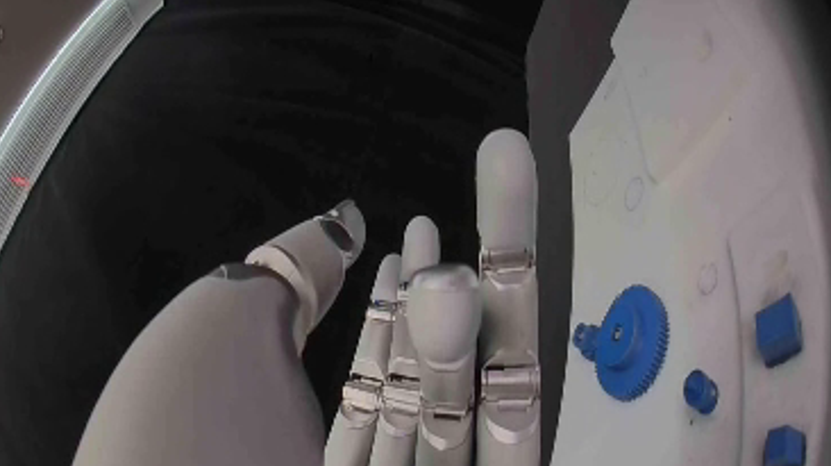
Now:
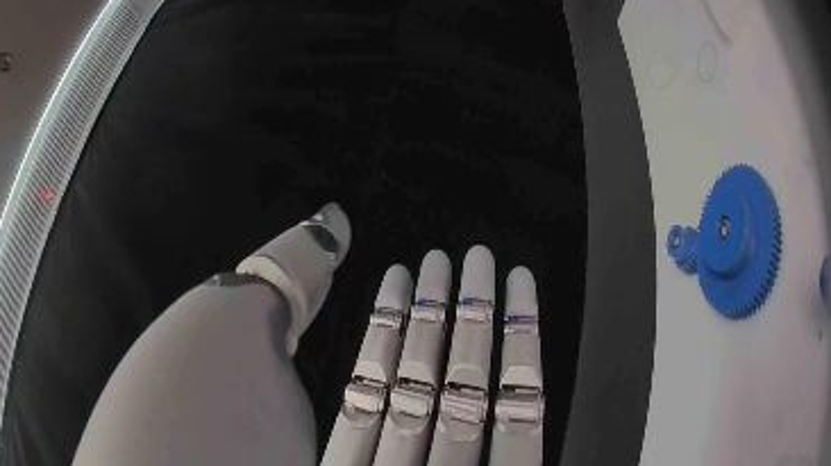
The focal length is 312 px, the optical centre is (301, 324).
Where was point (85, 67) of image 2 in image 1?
[73, 56]
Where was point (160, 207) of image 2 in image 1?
[132, 216]
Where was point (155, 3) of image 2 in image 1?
[150, 9]
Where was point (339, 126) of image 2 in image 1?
[313, 173]
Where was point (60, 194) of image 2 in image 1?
[31, 179]
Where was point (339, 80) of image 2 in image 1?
[317, 129]
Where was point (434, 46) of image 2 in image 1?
[408, 113]
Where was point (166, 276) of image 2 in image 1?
[133, 285]
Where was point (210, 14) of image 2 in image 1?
[202, 34]
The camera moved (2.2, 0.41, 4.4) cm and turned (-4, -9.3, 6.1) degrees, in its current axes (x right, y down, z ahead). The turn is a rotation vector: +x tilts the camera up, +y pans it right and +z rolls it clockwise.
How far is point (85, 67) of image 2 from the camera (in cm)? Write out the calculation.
Match in image 1: (73, 56)
Lens distortion: too large to triangulate
Estimated depth ~ 101.6 cm
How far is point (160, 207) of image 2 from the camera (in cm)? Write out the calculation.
Match in image 1: (132, 216)
Lens distortion: too large to triangulate
Estimated depth ~ 77.4 cm
